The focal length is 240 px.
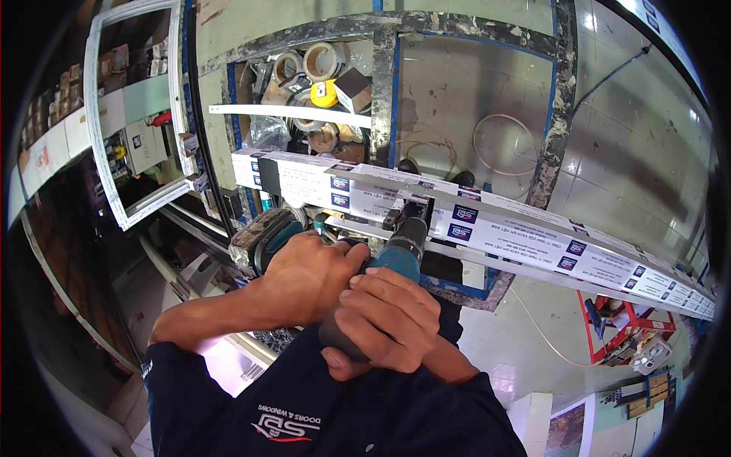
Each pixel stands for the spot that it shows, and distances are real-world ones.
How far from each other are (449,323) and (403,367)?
390mm

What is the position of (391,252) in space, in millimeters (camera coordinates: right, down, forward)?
(26, 33, 261)

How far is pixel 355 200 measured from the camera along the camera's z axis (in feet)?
1.551

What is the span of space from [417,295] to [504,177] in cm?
109.7

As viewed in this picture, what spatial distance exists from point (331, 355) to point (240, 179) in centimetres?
57.3

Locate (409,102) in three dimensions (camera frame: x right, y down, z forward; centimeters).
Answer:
(20.5, -59.5, 103.9)

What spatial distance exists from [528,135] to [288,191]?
107.4cm

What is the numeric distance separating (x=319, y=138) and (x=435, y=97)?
27.93 inches

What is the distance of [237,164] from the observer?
1.821 ft

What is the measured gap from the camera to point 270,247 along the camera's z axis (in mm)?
271

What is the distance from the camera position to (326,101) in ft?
1.554

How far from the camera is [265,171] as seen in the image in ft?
1.742

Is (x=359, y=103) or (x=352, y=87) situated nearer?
(x=352, y=87)

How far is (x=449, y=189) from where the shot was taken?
39.5 cm

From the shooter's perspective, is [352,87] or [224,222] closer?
[352,87]

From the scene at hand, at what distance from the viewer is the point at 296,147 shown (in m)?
0.638

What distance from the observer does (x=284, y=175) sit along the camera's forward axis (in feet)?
1.690

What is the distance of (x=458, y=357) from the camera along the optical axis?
13.14 inches

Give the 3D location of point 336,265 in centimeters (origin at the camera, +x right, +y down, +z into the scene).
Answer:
(-3.1, 4.2, 22.7)

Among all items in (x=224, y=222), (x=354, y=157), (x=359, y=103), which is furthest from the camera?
(x=224, y=222)

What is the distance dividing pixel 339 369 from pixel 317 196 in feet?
1.275

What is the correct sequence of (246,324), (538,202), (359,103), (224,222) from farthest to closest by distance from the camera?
(224,222) > (359,103) > (538,202) > (246,324)
